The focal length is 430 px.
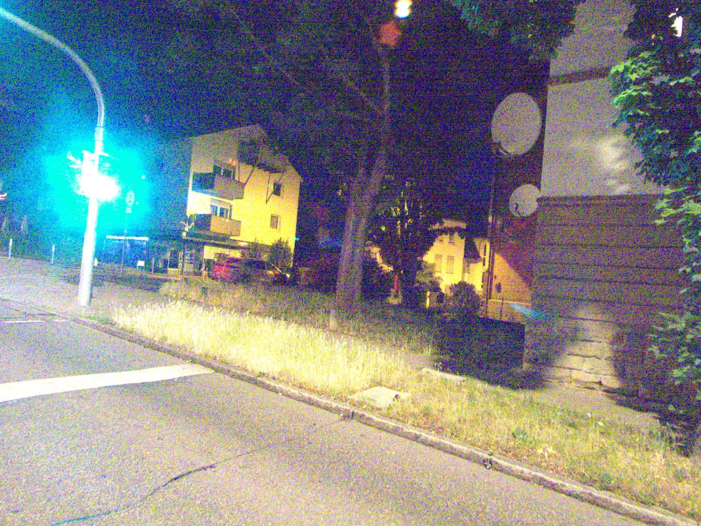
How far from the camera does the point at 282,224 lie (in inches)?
1476

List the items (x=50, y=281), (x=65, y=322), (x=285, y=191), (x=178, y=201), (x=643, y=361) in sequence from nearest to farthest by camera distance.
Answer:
(x=643, y=361) < (x=65, y=322) < (x=50, y=281) < (x=178, y=201) < (x=285, y=191)

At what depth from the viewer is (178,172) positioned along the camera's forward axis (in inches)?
1217

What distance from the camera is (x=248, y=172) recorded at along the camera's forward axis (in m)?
34.2

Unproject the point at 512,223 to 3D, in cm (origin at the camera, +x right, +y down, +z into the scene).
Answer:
(799, -187, 2088)

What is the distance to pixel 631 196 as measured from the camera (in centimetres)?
639

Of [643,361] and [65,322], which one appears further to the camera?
[65,322]

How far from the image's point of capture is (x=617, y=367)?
627 centimetres

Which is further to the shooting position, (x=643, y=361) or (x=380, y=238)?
(x=380, y=238)

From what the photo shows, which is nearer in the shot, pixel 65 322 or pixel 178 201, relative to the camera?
pixel 65 322

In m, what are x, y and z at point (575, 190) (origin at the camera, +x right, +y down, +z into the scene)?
(3.70, -1.15, 6.92)

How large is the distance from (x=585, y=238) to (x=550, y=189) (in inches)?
38.8

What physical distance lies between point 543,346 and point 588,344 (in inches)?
27.0

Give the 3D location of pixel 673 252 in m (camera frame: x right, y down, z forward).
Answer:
(4.73, -0.15, 6.03)

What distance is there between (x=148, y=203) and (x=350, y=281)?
84.7ft

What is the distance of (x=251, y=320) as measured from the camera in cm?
885

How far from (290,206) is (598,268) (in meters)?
33.2

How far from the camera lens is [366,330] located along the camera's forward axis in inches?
393

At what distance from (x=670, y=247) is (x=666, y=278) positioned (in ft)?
1.47

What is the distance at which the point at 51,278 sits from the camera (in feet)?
46.8

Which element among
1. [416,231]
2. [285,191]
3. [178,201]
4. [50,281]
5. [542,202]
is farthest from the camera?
[285,191]

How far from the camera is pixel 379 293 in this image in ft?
71.5

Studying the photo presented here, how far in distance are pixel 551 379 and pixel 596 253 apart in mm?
2082
